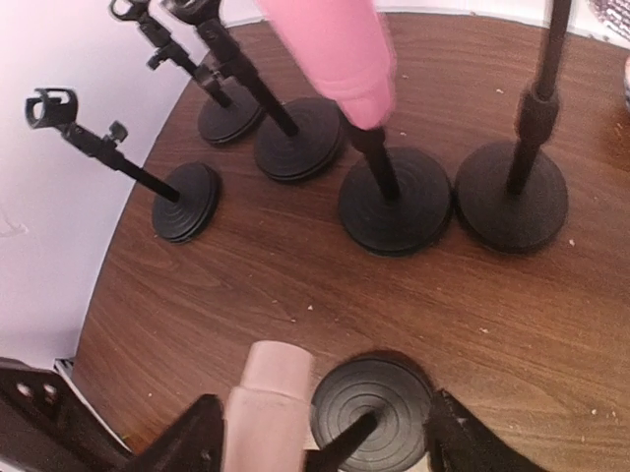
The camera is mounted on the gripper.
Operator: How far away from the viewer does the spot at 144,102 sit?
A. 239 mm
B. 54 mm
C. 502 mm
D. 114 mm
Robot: C
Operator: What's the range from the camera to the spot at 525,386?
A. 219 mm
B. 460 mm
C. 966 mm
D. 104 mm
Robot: A
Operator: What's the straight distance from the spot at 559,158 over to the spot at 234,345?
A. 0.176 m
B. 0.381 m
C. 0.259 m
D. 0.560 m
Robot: B
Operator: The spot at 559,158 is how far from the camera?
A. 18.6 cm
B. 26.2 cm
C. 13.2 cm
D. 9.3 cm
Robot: B
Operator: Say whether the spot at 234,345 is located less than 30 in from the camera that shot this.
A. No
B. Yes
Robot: B
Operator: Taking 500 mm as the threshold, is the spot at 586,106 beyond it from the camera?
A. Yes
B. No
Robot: B
